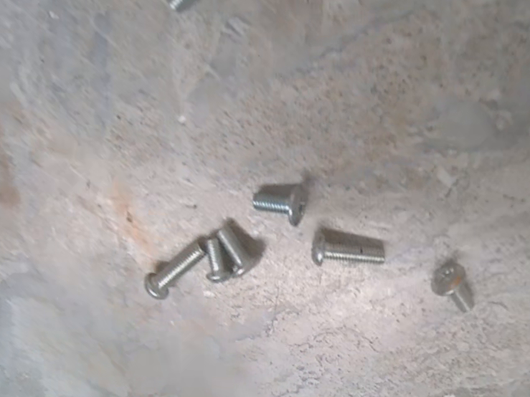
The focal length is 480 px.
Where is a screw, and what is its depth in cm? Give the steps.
Pixel: (158, 279)
Endpoints: (148, 293), (200, 241)
Size in pixels = sqrt((200 - 148)^2 + (293 - 241)^2) = 74 px
Physical size ≈ 2.4 cm
Depth = focal length * physical size / size in pixels = 480 * 2.4 / 74 = 15.6 cm
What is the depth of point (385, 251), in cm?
16.2
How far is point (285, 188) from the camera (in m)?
0.156
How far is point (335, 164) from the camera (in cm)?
15.1
